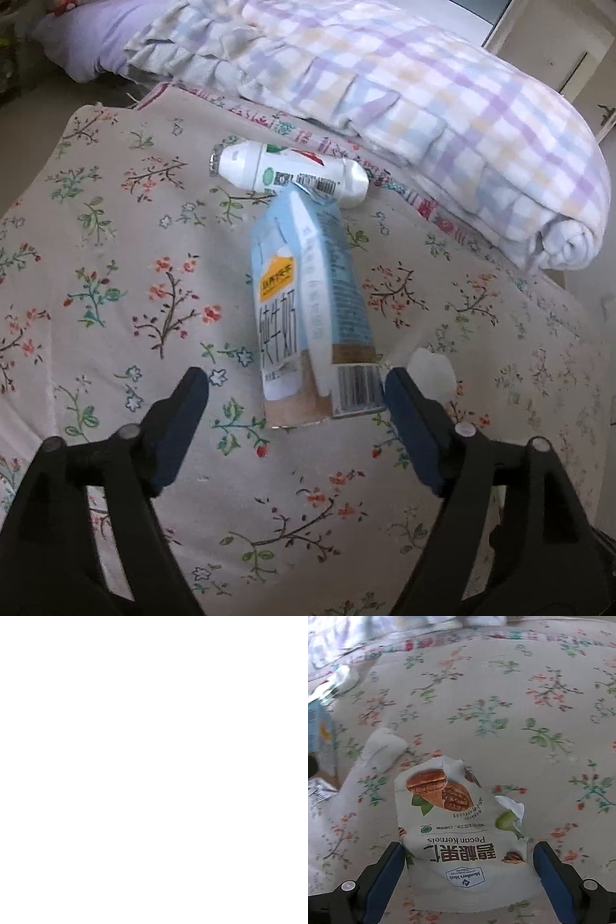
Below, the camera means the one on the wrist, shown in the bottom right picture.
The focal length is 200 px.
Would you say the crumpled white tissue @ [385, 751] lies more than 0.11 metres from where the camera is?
Yes.
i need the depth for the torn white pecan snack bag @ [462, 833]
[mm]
It's about 109 millimetres away.
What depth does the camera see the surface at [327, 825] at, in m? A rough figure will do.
Close to 0.18 metres.
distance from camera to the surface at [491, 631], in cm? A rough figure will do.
It's 22 centimetres away.
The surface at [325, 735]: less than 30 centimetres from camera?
Yes.
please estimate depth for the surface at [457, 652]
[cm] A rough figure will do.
About 22 centimetres.
